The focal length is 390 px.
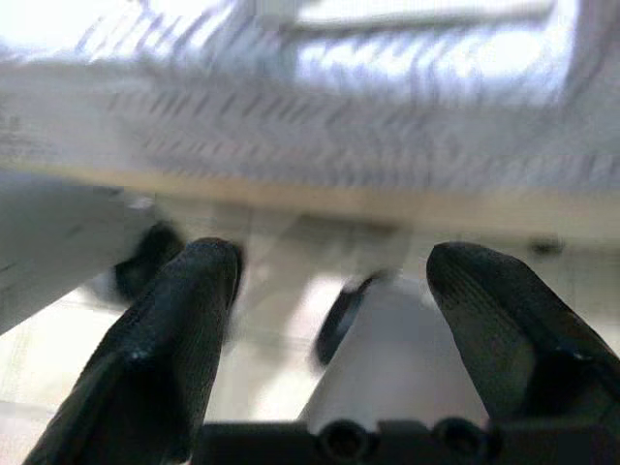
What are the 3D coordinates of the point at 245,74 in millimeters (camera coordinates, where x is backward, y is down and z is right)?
(-314, -124, -52)

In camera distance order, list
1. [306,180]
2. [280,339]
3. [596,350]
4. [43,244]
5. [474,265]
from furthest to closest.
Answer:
[280,339] → [306,180] → [43,244] → [474,265] → [596,350]

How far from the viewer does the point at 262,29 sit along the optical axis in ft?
0.924

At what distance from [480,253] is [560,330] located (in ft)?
0.088

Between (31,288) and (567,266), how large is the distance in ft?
2.376

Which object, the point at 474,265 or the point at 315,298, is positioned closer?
the point at 474,265

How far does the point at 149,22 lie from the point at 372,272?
0.501 m

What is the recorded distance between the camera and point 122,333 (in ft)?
0.202

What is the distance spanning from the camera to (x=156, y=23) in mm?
295

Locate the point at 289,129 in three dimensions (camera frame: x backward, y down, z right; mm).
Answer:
(-376, -95, -21)

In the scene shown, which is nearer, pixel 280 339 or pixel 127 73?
pixel 127 73

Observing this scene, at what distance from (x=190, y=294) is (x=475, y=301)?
5.6 centimetres

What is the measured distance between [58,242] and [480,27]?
323 mm

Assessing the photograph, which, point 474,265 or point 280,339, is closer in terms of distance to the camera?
point 474,265

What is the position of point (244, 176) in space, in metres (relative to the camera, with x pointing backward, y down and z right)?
(-0.506, -0.067, -0.085)

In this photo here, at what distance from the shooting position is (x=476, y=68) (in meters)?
0.267

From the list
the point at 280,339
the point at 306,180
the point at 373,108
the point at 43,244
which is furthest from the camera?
the point at 280,339

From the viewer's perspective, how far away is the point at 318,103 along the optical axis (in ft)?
1.074

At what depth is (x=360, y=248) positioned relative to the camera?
0.683 meters

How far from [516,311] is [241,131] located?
1.197 feet

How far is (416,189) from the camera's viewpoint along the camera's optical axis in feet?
1.493

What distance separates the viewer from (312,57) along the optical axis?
0.285m

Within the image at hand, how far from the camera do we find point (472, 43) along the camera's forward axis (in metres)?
0.261
